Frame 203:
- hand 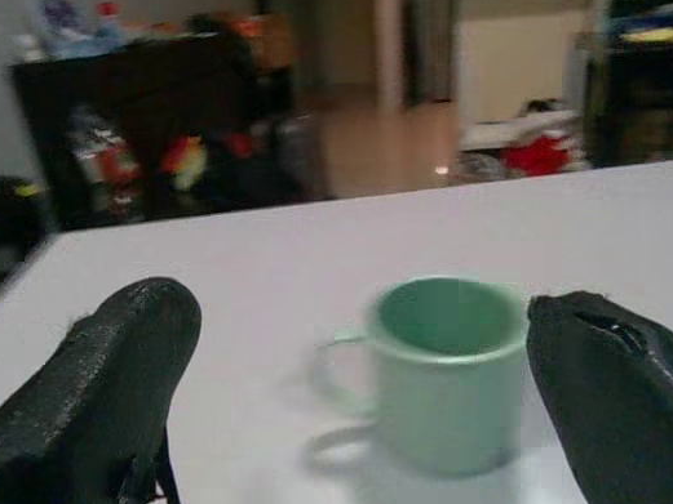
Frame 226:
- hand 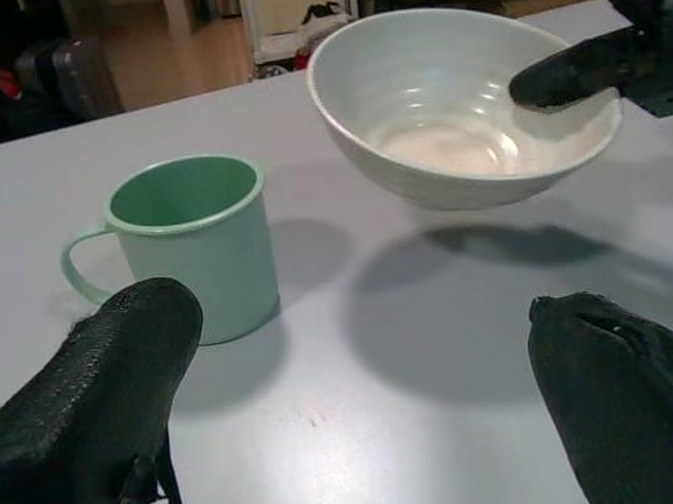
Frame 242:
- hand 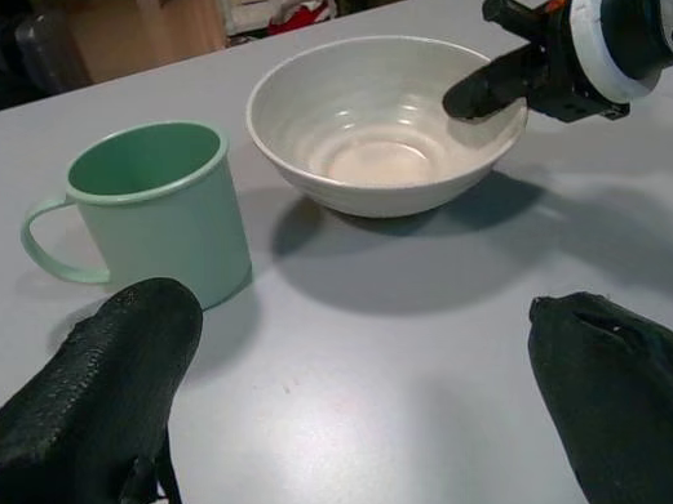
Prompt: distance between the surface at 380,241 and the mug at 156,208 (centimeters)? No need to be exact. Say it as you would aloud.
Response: Fourteen centimetres

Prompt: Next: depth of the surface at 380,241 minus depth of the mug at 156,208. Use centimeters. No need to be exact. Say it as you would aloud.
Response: Nine centimetres

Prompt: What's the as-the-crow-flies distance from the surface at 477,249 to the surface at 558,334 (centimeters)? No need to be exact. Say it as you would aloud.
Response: Twenty-three centimetres

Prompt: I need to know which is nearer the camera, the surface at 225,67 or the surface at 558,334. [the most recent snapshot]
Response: The surface at 558,334

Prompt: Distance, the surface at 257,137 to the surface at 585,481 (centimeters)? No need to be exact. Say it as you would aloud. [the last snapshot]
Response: Twenty-five centimetres

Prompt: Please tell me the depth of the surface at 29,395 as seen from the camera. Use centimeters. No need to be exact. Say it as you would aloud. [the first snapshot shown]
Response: Six centimetres

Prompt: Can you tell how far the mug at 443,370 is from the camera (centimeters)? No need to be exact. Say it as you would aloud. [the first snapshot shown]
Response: Twenty-seven centimetres

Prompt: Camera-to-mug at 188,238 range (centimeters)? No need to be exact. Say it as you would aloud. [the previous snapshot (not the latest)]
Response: Twenty-five centimetres

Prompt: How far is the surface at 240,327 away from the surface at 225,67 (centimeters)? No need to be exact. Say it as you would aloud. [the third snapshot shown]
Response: Thirty-eight centimetres

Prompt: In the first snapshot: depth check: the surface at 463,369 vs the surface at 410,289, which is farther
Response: The surface at 410,289

